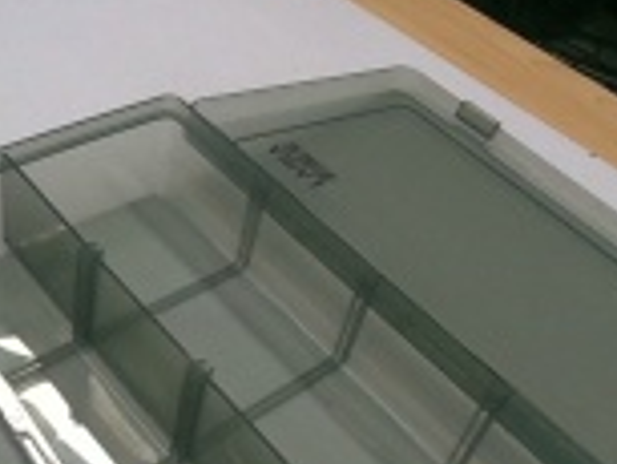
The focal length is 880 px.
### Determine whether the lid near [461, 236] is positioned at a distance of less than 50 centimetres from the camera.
Yes.

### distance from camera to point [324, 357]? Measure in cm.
27.7 centimetres.

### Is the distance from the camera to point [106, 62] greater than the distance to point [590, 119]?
No.

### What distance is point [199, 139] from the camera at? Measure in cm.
29.4 centimetres.

